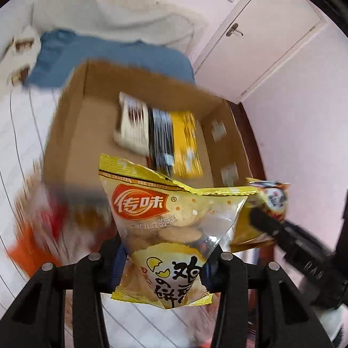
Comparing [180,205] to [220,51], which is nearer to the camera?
[180,205]

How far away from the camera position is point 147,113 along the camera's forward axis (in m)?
0.330

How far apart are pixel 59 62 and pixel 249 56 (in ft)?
5.823

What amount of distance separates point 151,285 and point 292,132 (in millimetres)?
1924

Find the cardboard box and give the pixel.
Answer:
(72, 128)

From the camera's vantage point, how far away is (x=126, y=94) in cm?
30.6

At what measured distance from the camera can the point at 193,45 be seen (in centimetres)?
119.7

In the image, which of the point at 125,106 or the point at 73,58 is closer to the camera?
the point at 125,106

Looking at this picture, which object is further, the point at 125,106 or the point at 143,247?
the point at 125,106

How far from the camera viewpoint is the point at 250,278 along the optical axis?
66 mm

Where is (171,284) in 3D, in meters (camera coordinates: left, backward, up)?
(0.000, -0.078, -0.062)

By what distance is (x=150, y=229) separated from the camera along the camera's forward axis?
8.4cm

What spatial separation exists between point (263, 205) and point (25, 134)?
0.428 m

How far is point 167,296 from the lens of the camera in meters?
0.079

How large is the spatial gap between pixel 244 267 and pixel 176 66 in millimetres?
1345

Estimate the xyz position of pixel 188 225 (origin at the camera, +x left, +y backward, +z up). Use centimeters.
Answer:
(-0.8, -8.2, -2.7)

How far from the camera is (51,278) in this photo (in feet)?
0.168

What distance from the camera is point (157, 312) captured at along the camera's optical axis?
24.6 centimetres
